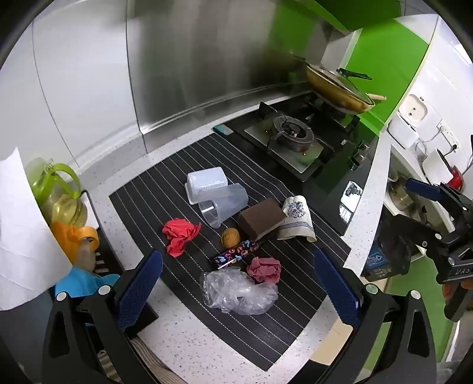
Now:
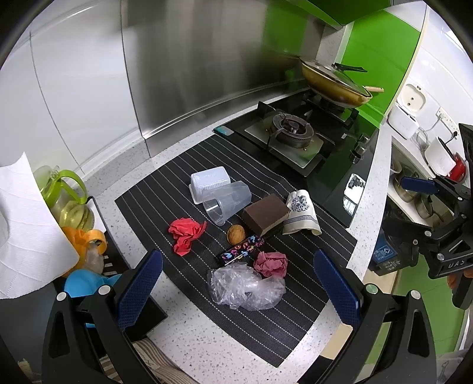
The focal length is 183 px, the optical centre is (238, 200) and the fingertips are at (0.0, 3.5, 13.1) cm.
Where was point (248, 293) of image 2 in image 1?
[240, 298]
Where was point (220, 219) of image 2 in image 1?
[216, 221]
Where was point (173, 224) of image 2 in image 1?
[167, 225]
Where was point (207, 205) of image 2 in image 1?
[202, 206]
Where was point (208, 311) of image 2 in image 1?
[199, 314]
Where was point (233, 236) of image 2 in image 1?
[227, 240]
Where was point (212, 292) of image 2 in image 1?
[204, 295]
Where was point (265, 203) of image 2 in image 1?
[261, 207]
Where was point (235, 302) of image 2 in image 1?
[227, 306]
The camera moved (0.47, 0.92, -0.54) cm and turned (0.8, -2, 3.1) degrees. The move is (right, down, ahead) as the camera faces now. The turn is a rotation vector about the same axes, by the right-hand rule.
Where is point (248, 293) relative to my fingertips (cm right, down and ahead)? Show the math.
In image 1: (240, 298)
Lens distortion: too large to triangulate
Depth ≈ 23.9 cm
Right of the camera ≈ 1.5 cm
Down from the camera ≈ 13.4 cm
From the fingertips = (right, down, depth) − fingertips = (1.5, 13.4, 23.9) − (0.0, 3.5, 13.1) = (1.5, 9.9, 10.8) cm
Would the fingertips close on that exact spot? no
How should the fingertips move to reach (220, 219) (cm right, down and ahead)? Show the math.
In image 1: (216, 221)
Lens distortion: small
Corrected for the turn = (216, 221) rotated by (-0.8, 2, -3.1) degrees = (224, 225)
Disparity in y = 225 − 219 = 6 px, too small to triangulate
Depth ≈ 30.4 cm
Right of the camera = (x − centre x) × depth / focal length = (220 − 238) × 30.4 / 183 = -3.0 cm
Down from the camera = (y − centre y) × depth / focal length = (219 − 200) × 30.4 / 183 = 3.2 cm
From the fingertips = (right, down, depth) − fingertips = (-3.0, 3.2, 30.4) − (0.0, 3.5, 13.1) = (-3.0, -0.3, 17.3) cm
Would the fingertips close on that exact spot? no
